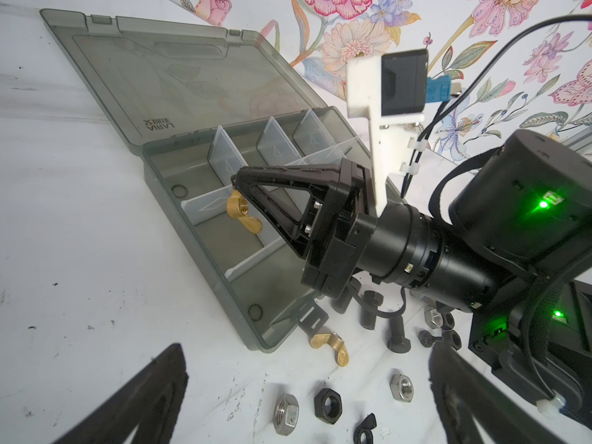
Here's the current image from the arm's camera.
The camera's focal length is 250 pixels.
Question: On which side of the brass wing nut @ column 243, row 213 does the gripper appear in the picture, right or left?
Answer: right

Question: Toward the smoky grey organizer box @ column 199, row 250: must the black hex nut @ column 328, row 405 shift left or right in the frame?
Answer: left

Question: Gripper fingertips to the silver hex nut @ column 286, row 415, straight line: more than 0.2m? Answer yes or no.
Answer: no

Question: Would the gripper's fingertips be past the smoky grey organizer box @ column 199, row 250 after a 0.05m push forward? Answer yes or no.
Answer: no

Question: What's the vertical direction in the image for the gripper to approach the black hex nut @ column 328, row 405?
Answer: down

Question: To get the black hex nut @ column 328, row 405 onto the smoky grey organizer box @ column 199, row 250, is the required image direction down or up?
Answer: up

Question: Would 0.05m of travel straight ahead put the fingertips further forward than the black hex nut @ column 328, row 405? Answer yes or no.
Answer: no

